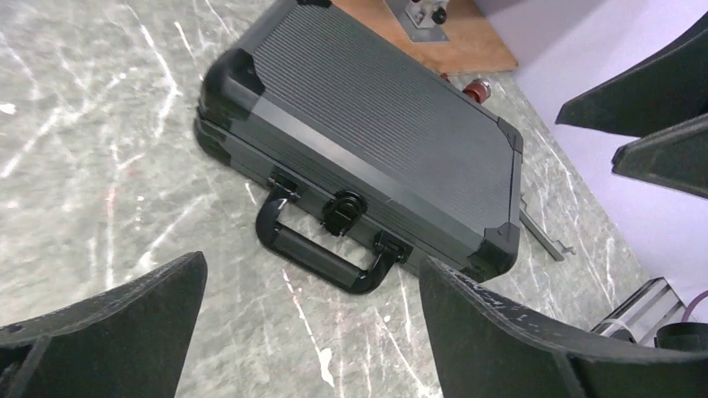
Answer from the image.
Would a 8.3 cm advance of the TCP along its approach vector fall short of the black briefcase @ (368, 145)?
A: Yes
B: No

A

Given the gripper's current pointing direction, how far ahead of the fingertips is the case handle @ (358, 281)?
A: 10.9 cm
B: 16.6 cm
C: 38.4 cm
D: 25.2 cm

A

If you want to line up with the case handle @ (358, 281), is it a left or a right move?
A: right
B: left

A

For alignment with the black briefcase @ (368, 145), is a rightward move of the end effector required?
A: Yes
B: No

A

